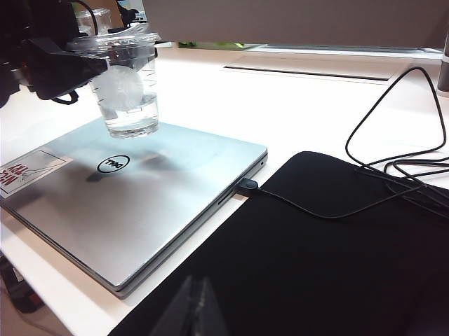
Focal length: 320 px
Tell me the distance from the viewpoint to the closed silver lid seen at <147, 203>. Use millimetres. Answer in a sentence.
Relative to the camera, the closed silver lid seen at <147, 203> sits at a depth of 326 mm.
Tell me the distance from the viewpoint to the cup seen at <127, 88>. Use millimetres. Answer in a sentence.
Relative to the camera, the cup seen at <127, 88> sits at a depth of 346 mm.
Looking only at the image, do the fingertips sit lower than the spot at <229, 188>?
Yes.
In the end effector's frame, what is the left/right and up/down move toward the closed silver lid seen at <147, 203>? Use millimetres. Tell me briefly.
Go 78 mm to the left and 120 mm down.
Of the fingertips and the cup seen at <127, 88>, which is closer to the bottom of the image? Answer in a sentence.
The fingertips are nearer the bottom of the image than the cup seen at <127, 88>.
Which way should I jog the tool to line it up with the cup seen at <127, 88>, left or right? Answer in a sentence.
Compared with the jaws, the cup seen at <127, 88> is off to the left.
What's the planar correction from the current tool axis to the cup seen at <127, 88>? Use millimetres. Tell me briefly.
Move 106 mm to the left and 27 mm down.
